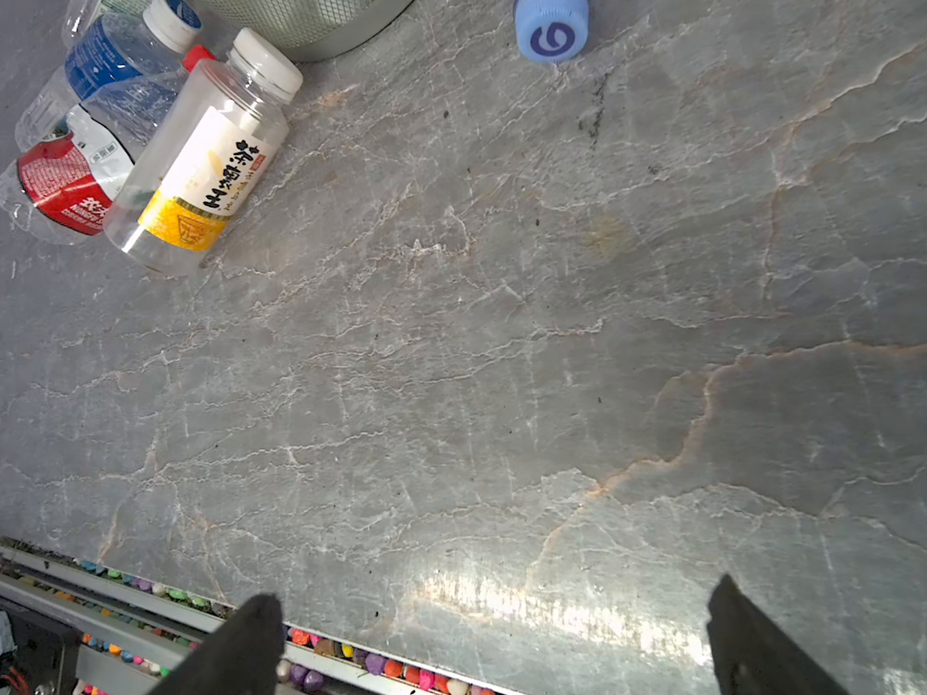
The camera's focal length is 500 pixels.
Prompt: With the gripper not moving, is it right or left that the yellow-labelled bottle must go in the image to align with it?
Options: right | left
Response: right

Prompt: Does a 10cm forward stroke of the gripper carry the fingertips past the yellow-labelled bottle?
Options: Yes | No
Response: No

